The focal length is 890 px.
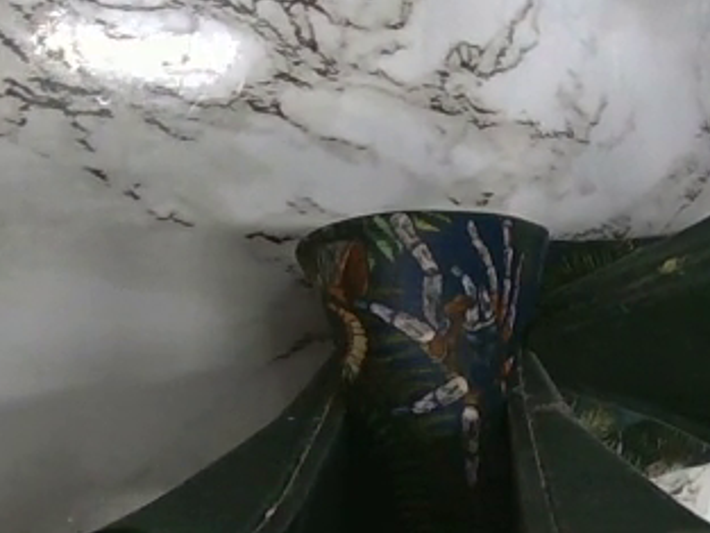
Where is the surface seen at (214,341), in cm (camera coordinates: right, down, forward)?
(-2.3, 1.3, 15.5)

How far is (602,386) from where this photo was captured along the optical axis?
164 millimetres

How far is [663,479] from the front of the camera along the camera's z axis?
0.767 ft

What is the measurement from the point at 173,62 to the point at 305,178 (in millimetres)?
30

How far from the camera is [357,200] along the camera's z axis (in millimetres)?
168

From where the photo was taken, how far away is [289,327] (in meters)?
0.16

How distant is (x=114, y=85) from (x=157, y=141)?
0.42 inches

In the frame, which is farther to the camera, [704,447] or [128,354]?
[704,447]

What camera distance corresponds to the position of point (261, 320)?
0.525 feet

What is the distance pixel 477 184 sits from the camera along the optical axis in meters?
0.18

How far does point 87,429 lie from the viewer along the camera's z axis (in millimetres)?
146

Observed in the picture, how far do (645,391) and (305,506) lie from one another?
0.308ft

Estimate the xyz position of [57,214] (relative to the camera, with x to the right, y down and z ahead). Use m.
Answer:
(-0.044, -0.008, 0.139)

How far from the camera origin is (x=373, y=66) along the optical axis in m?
0.17

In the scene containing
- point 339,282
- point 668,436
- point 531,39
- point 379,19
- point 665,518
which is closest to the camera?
point 665,518

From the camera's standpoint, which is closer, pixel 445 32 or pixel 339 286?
pixel 339 286

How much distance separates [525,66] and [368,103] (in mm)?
41

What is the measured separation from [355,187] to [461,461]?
69 mm

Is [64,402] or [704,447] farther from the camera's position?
[704,447]

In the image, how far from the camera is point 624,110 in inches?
8.14

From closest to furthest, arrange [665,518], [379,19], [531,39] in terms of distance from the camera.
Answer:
[665,518] → [379,19] → [531,39]

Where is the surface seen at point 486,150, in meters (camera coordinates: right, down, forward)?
(0.028, -0.024, 0.184)

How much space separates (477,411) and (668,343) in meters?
0.06
